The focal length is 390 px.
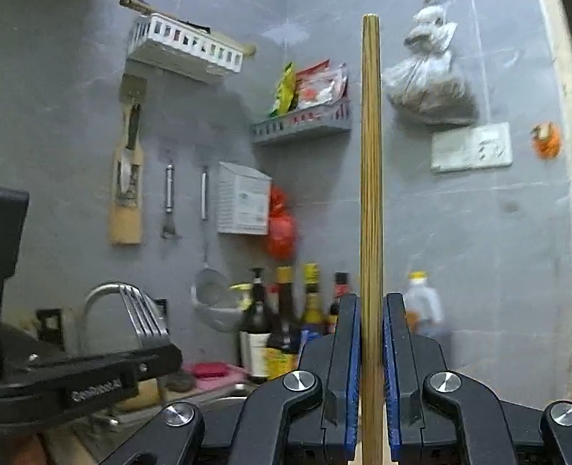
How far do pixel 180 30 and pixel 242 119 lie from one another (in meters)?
0.324

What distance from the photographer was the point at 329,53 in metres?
0.981

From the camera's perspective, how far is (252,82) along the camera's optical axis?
1.013m

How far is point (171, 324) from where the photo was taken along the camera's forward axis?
32.41 inches

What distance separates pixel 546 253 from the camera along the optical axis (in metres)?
0.620

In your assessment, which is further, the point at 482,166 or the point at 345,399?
the point at 482,166

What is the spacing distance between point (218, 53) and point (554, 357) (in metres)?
0.940

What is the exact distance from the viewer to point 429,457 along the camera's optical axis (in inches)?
2.63

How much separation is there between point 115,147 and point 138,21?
27.0 cm

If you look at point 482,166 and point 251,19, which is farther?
point 251,19

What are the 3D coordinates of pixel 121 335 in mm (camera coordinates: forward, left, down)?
(743, 348, 212)

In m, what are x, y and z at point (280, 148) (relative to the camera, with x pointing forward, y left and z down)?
(1.081, 0.017, -0.234)

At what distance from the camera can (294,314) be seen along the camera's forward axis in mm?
806

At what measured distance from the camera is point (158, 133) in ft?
2.661

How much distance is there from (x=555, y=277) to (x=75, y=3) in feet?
3.673

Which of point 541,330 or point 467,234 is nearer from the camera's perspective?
point 541,330

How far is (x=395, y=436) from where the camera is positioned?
0.230ft

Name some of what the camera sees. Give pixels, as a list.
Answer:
- wooden chopstick (371, 160)
